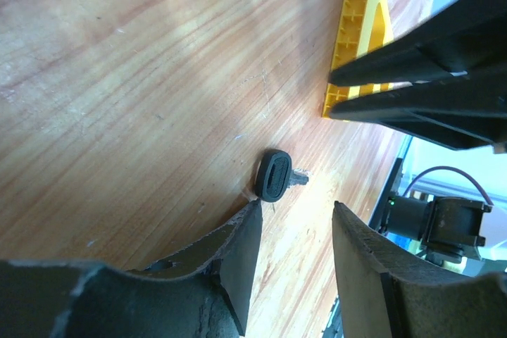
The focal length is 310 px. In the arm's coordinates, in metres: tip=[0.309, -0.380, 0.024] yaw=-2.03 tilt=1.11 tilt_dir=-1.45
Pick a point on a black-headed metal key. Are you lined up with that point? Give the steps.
Black-headed metal key: at (276, 176)
Going straight down, the gripper lands at: (272, 200)
Gap right in the picture ≈ 0.003 m
Gap up in the picture ≈ 0.013 m
Picture right, in the arm's axes = (cos(yaw), sin(yaw)) = (cos(-2.03), sin(-2.03)) = (-0.443, -0.896)
Picture up, in the arm's axes = (-sin(yaw), cos(yaw)) = (0.896, -0.443)
Move = gap right × picture right + gap up × picture up = 0.003 × (-0.443, -0.896) + 0.013 × (0.896, -0.443) = (0.010, -0.008) m
Goal = tip + move = (0.309, -0.380) + (0.010, -0.008) = (0.319, -0.388) m
Distance to move = √(0.010² + (-0.008)²) = 0.013 m
Lined up (within 0.02 m)? 0.013 < 0.02, so yes
